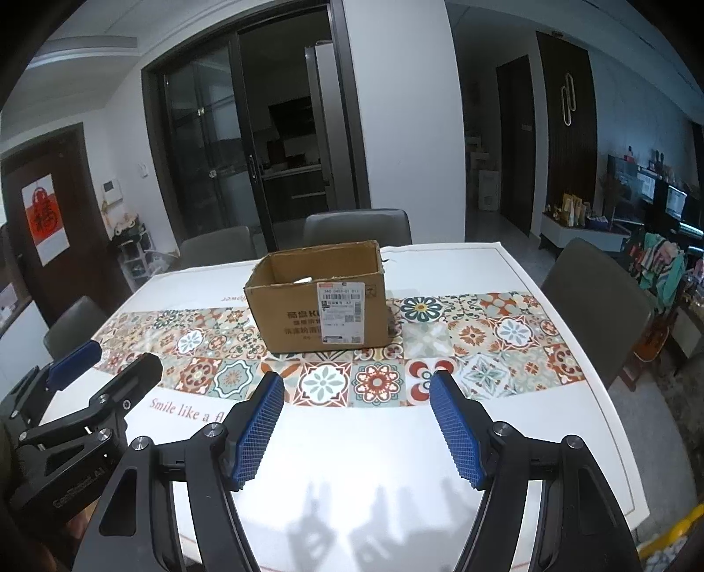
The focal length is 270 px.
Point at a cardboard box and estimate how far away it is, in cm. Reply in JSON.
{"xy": [335, 310], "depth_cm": 43.5}
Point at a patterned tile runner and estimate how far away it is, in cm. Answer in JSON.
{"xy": [500, 346], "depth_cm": 44.0}
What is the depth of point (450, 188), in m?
1.434
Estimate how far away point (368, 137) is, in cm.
131.0
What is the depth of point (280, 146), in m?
3.262
